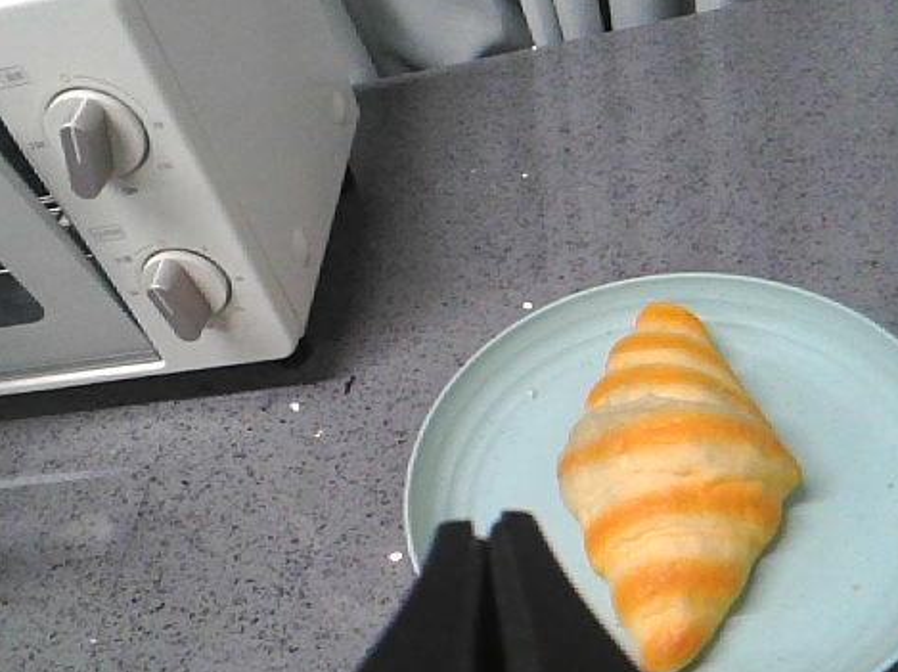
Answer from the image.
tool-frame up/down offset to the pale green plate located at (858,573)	down 0.117m
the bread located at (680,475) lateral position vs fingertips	right 0.064m
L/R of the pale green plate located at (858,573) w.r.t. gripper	right
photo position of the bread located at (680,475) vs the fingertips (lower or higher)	higher
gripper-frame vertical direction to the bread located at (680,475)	down
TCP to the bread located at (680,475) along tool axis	0.176m
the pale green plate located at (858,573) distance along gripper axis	0.169m
